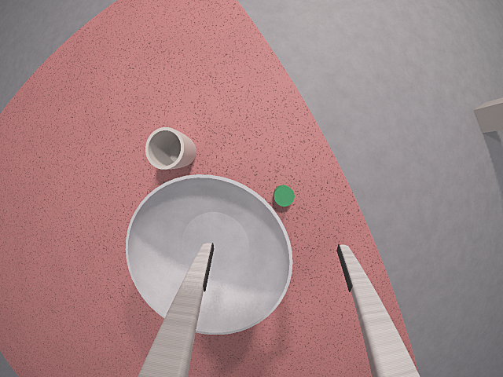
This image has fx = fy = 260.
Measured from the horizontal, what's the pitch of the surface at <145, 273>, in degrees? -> 69
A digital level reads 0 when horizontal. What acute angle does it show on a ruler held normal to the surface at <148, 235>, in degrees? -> 34
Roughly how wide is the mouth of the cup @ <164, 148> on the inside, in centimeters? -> 3.8
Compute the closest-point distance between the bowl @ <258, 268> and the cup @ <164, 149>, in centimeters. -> 1.3
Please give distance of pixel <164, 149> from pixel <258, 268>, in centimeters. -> 18.9
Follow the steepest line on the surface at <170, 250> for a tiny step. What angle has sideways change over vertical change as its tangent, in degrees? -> 54
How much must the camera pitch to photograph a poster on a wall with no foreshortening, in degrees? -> 85
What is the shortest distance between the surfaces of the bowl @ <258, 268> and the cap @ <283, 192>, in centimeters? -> 1.9
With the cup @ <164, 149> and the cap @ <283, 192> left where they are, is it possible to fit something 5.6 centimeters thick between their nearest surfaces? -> yes
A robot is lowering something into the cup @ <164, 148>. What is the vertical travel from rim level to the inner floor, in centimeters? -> 5.8
